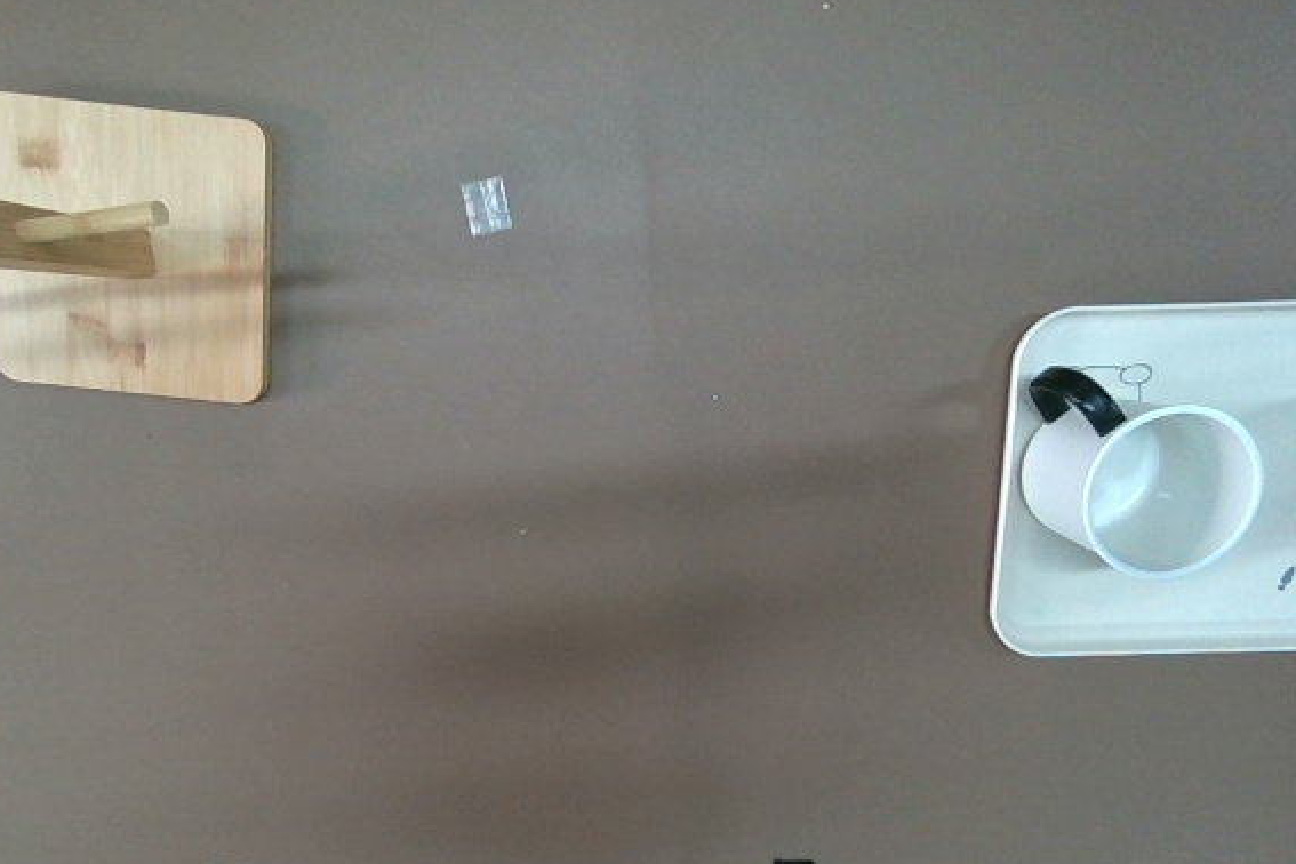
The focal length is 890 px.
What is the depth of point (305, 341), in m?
0.53
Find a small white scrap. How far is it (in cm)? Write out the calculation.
Position in the image: (488, 206)
Edges: (481, 178), (493, 234)
Apparent span = sqrt((493 - 481)^2 + (234 - 178)^2) = 57 px
Physical span: about 3.2 cm
Distance = focal length * physical span / apparent span = 890 * 3.2 / 57 = 50.0 cm
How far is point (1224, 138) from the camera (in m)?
0.50
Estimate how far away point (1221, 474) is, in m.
0.48
